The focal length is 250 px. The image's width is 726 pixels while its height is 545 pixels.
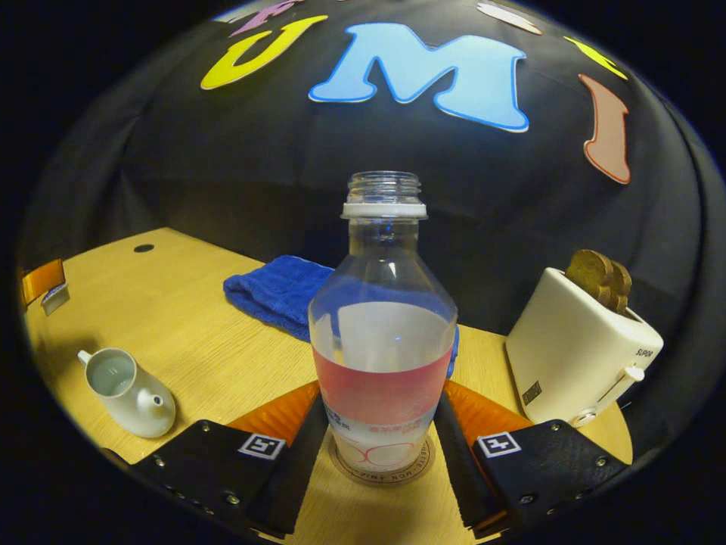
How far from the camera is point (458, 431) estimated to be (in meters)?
0.08

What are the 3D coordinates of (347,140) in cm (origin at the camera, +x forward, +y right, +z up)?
(32.4, -2.7, 23.1)

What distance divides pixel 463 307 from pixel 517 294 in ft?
0.32

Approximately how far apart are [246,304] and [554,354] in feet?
1.27

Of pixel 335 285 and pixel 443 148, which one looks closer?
pixel 335 285

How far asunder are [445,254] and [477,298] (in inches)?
4.03

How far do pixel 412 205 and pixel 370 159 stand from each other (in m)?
0.29

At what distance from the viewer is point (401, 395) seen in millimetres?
84

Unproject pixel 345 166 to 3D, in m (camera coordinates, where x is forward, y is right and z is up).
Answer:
(0.341, -0.028, 0.186)

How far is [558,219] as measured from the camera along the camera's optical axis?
0.896ft

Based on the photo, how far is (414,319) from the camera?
8.3 centimetres

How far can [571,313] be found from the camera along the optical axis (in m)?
0.18

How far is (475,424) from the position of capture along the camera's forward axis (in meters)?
0.08

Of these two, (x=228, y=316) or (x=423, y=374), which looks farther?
(x=228, y=316)

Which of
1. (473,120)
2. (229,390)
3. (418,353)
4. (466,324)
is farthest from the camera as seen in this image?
(466,324)

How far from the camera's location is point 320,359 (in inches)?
3.72

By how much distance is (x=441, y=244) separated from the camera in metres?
0.35

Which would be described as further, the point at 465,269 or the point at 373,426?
the point at 465,269

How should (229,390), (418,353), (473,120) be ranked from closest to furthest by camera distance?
1. (418,353)
2. (229,390)
3. (473,120)

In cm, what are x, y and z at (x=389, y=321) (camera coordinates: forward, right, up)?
(8.2, 0.9, -1.9)

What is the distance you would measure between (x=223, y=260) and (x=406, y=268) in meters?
0.49

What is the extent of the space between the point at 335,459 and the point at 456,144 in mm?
429

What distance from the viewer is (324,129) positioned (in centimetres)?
32.4
